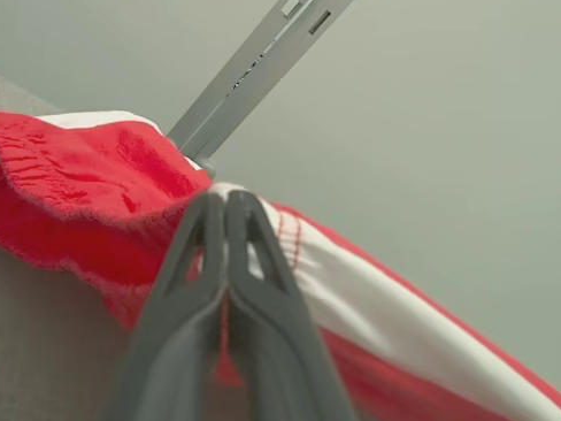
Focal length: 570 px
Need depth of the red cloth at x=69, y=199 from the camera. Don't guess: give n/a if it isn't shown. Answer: 19.8 centimetres.
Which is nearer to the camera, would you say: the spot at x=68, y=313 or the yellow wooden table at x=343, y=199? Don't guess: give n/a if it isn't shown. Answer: n/a
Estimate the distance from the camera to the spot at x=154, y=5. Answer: 62.9 centimetres.
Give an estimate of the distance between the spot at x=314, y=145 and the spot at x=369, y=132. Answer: 8.2 centimetres.
